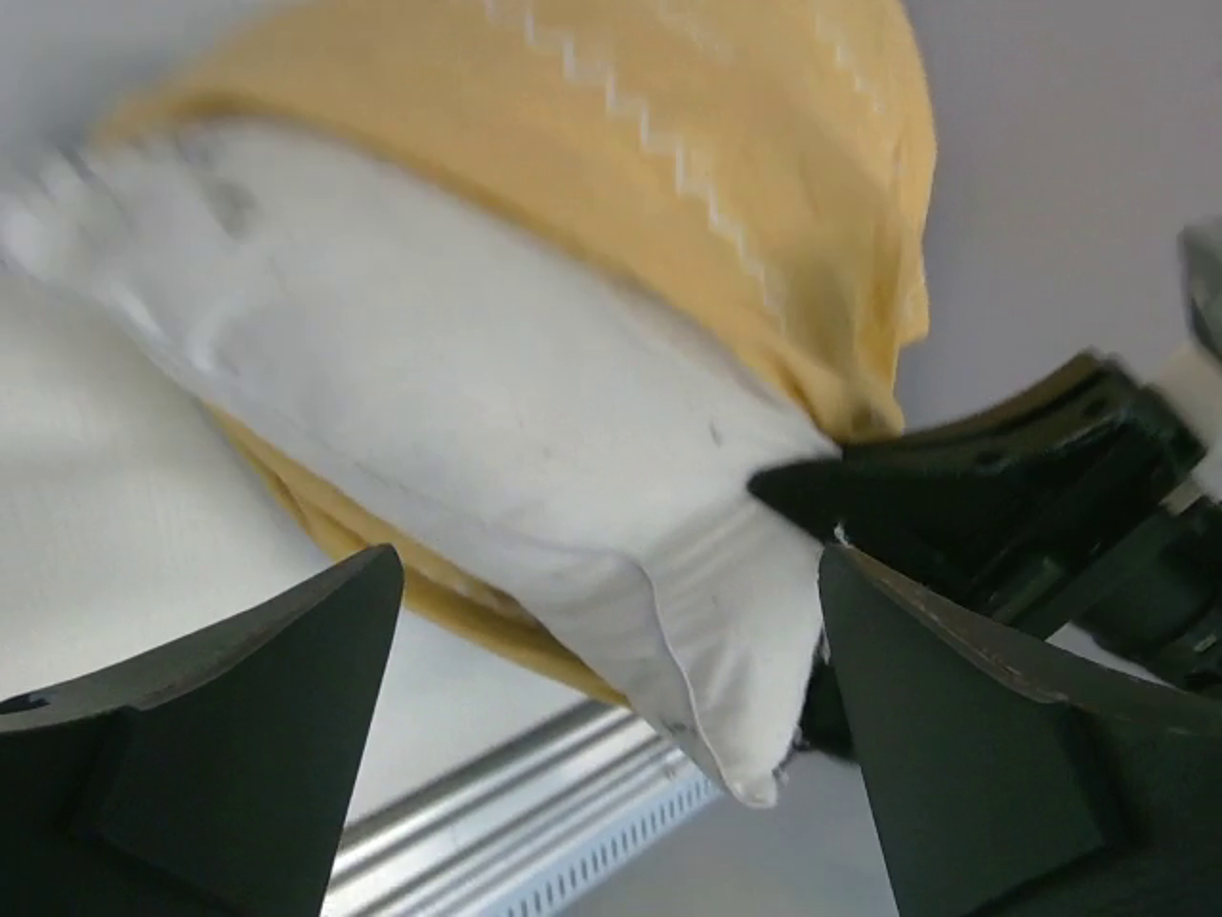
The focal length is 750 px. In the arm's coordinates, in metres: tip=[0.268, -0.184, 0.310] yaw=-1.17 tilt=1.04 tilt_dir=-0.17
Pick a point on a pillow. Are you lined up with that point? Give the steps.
Pillow: pixel (419, 363)
Going straight down, the gripper lands at: (204, 476)
Error right in the picture ≈ 0.013 m
Error up in the picture ≈ 0.044 m
Picture right, in the arm's axes = (cos(yaw), sin(yaw)) = (cos(-1.17), sin(-1.17)) = (0.390, -0.921)
Picture up, in the arm's axes = (-sin(yaw), cos(yaw)) = (0.921, 0.390)
Move = error right * picture right + error up * picture up = 0.013 * (0.390, -0.921) + 0.044 * (0.921, 0.390) = (0.046, 0.005) m
Goal = tip + move = (0.268, -0.184) + (0.046, 0.005) = (0.314, -0.179) m
Length of the move = sqrt(0.046^2 + 0.005^2) = 0.046 m
Lined up (within 0.02 m)? 0.046 >= 0.02, so no
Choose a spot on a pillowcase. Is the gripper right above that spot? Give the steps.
Pillowcase: pixel (745, 172)
Going straight down, the gripper lands at: (204, 476)
Error right in the picture ≈ 0.128 m
Error up in the picture ≈ 0.117 m
Picture right, in the arm's axes = (cos(yaw), sin(yaw)) = (cos(-1.17), sin(-1.17)) = (0.390, -0.921)
Picture up, in the arm's axes = (-sin(yaw), cos(yaw)) = (0.921, 0.390)
Move = error right * picture right + error up * picture up = 0.128 * (0.390, -0.921) + 0.117 * (0.921, 0.390) = (0.158, -0.072) m
Goal = tip + move = (0.268, -0.184) + (0.158, -0.072) = (0.426, -0.256) m
Length of the move = sqrt(0.158^2 + (-0.072)^2) = 0.174 m
Lined up (within 0.02 m)? 0.174 >= 0.02, so no
